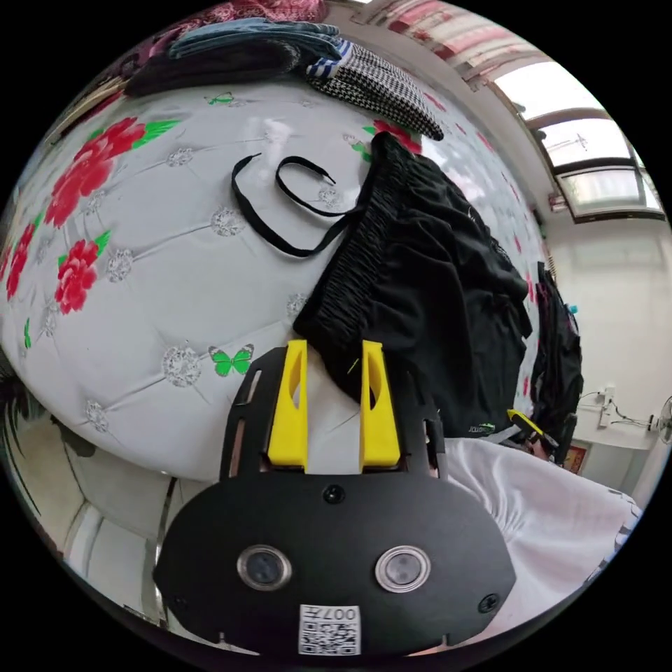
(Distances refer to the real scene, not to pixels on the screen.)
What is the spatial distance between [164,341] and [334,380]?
0.158 m

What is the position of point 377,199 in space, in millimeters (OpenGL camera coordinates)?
(48, 175, -203)

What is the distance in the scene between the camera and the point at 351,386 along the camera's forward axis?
0.187 meters

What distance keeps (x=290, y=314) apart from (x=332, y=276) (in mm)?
55

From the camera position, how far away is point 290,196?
0.168 meters

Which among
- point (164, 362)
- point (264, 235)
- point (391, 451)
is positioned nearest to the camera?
point (391, 451)

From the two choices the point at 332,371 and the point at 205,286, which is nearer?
the point at 205,286

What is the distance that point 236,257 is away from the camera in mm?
151

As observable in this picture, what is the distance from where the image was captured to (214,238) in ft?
0.462

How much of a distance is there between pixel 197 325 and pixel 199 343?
0.047ft

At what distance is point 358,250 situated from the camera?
195mm

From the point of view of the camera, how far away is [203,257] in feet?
0.451

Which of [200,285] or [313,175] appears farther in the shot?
[313,175]

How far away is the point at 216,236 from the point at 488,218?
627 millimetres

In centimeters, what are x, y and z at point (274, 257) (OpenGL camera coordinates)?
(-5.8, 7.7, -16.5)

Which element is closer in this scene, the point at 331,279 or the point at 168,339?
the point at 168,339

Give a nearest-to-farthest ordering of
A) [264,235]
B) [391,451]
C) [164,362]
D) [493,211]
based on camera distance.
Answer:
[391,451] → [164,362] → [264,235] → [493,211]

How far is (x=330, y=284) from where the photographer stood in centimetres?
18.2

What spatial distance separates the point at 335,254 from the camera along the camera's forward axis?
0.625 ft

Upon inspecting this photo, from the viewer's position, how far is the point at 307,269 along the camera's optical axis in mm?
179

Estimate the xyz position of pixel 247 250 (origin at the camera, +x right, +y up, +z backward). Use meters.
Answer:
(-0.082, 0.081, -0.154)

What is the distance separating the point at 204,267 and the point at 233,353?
7.9cm

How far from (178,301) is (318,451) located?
7.47 inches
